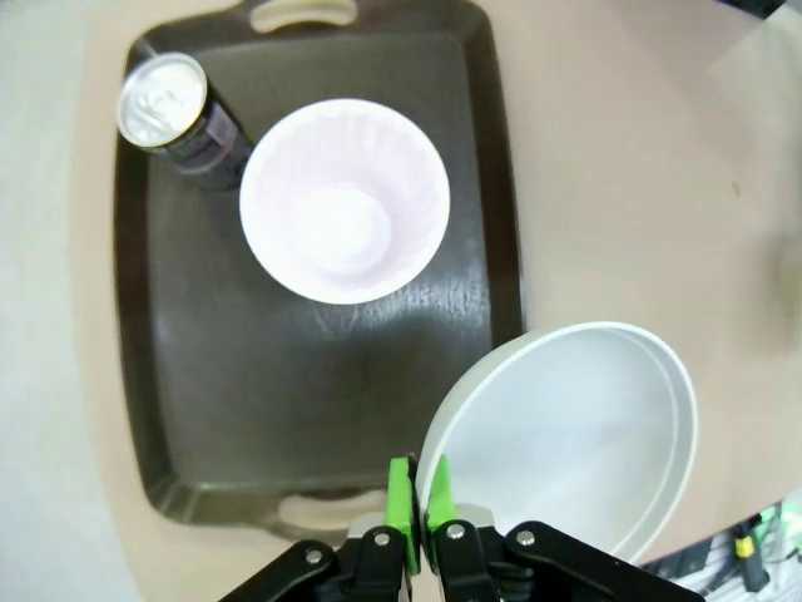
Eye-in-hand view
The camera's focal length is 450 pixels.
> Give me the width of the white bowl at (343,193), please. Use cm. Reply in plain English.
The white bowl at (343,193): about 9.9 cm.
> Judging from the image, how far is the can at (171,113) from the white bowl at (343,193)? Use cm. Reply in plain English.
Around 14.3 cm, point to point.
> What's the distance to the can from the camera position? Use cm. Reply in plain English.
Roughly 18.7 cm.
